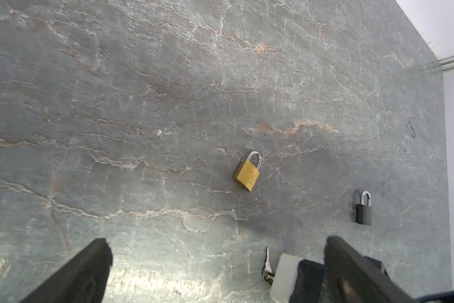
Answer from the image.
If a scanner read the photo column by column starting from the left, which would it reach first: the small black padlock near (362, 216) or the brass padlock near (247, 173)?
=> The brass padlock.
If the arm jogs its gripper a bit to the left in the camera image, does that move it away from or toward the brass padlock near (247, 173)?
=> Away from.
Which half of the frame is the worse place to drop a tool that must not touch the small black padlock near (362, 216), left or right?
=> Right.
